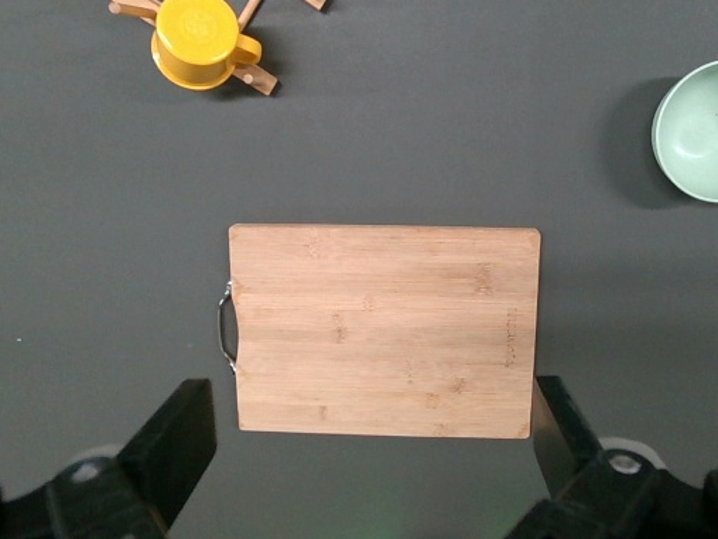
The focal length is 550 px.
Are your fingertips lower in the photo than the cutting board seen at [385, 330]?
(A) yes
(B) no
(A)
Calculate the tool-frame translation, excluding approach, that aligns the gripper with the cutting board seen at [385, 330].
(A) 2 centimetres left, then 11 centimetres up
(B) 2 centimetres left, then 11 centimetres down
(B)
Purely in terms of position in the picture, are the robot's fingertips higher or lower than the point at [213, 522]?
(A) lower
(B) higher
(B)
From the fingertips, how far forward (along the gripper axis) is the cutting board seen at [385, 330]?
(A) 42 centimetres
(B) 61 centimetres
(A)
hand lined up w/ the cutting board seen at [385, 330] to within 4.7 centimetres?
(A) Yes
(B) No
(B)
